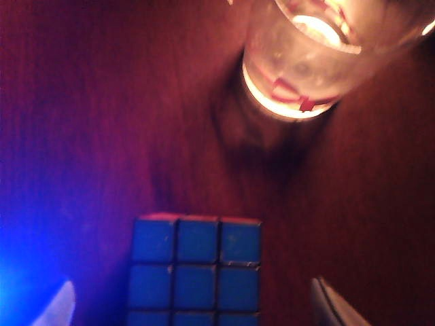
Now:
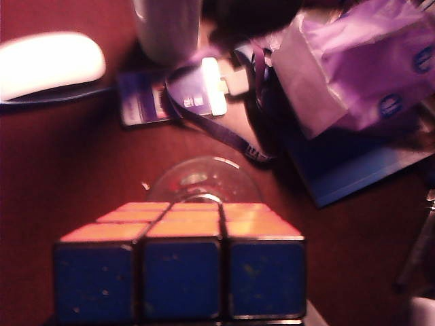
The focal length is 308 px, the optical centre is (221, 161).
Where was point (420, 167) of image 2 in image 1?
out of view
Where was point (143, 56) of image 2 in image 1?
out of view
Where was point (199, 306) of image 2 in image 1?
moved
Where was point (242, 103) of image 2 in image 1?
out of view
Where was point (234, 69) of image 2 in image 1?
out of view
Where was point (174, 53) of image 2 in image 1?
out of view
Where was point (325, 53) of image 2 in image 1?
out of view
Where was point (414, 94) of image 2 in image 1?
out of view
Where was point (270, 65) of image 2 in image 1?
out of view
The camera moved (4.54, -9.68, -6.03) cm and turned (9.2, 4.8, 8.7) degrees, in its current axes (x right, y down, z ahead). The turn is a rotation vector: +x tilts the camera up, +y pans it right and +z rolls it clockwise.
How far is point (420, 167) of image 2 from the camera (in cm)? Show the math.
In image 1: out of view, so can't triangulate
Estimated depth ~ 32.3 cm
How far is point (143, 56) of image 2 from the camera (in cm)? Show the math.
In image 1: out of view, so can't triangulate
Estimated depth ~ 33.6 cm
